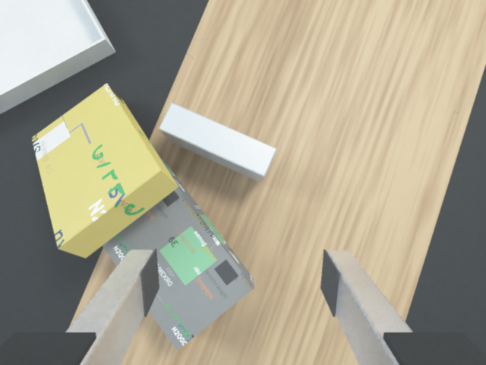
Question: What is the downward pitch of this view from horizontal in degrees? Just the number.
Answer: 84

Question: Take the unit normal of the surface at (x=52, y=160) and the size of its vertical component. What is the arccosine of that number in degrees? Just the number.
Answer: 29

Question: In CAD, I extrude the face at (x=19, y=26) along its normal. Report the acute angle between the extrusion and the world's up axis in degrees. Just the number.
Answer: 0

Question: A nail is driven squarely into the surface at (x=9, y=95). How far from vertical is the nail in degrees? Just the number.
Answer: 89

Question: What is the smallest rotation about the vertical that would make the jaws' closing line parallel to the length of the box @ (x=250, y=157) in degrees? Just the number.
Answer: 24

